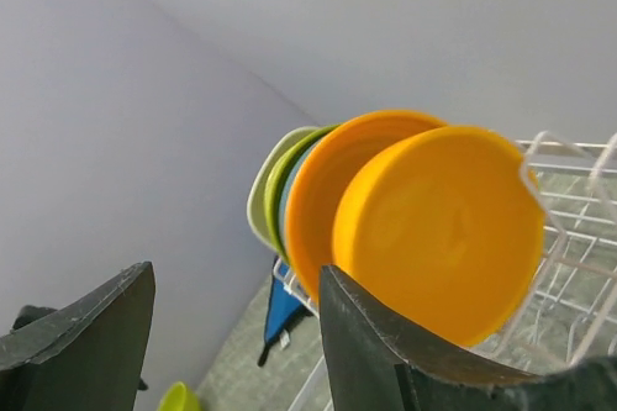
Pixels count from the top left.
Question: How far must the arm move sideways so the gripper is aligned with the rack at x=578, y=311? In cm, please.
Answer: 28.5 centimeters right to line up with the rack at x=578, y=311.

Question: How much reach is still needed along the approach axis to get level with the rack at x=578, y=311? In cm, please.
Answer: Approx. 12.1 centimeters.

